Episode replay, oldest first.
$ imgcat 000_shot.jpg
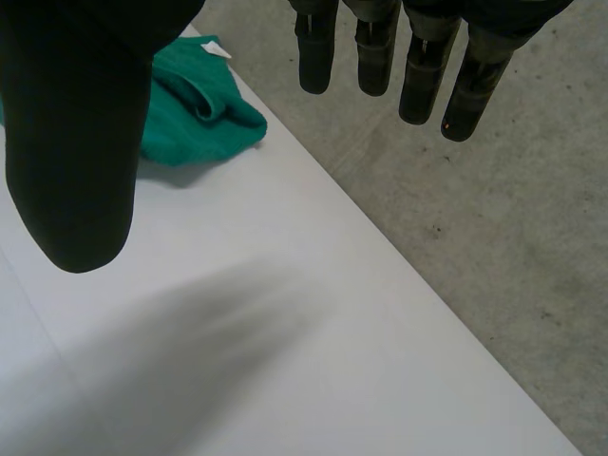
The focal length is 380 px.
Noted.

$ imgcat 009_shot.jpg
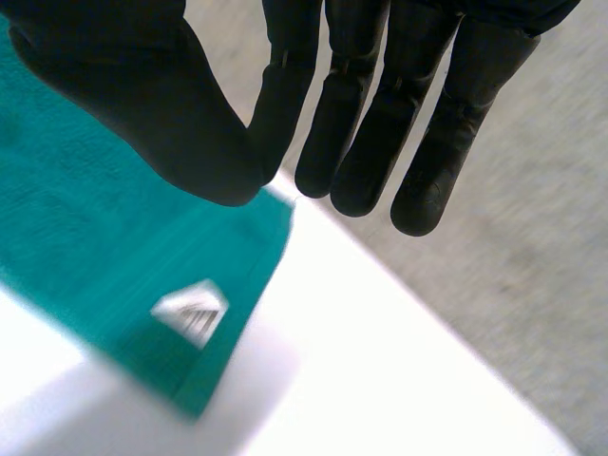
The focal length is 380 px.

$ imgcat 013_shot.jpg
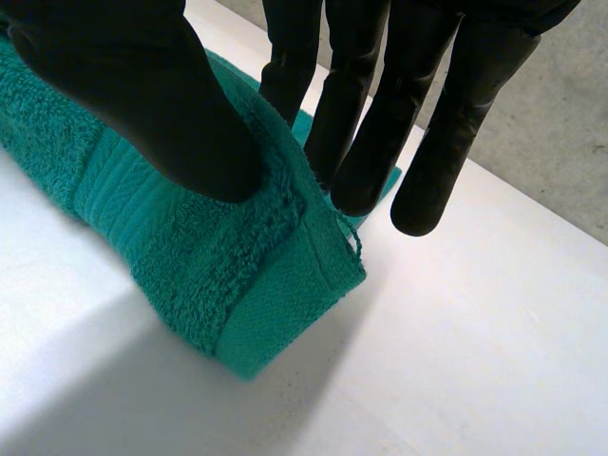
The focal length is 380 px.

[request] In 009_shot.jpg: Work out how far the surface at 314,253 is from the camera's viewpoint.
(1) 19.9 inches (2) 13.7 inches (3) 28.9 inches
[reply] 1
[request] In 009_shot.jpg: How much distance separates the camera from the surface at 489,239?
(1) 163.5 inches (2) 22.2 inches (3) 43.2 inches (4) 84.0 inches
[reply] 2
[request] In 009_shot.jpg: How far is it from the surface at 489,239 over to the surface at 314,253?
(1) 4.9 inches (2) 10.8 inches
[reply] 2
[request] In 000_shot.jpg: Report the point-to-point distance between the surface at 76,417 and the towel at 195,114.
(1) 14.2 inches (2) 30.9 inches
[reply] 1
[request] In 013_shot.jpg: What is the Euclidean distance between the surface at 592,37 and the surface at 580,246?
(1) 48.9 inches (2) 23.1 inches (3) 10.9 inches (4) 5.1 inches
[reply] 3
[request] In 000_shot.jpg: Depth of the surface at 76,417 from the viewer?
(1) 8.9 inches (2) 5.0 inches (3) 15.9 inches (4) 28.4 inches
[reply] 1
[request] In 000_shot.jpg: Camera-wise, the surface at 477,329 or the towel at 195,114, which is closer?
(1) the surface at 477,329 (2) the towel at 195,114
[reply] 2
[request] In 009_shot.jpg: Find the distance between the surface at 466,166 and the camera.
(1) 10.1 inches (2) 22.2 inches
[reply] 2
